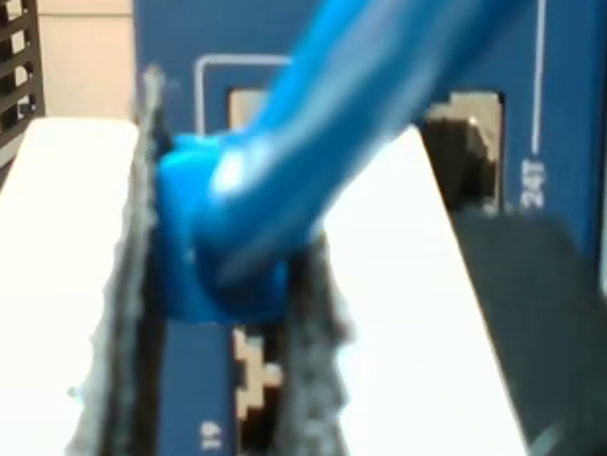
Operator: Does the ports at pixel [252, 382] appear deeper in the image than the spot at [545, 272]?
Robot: yes
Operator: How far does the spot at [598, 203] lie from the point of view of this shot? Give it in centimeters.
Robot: About 11.7cm.
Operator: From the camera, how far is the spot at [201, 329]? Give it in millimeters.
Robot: 126mm.
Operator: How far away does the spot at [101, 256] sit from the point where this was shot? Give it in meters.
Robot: The camera is 0.087m from the spot at [101, 256].
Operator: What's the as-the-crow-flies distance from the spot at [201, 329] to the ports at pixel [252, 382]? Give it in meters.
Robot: roughly 0.008m
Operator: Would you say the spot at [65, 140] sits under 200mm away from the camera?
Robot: yes
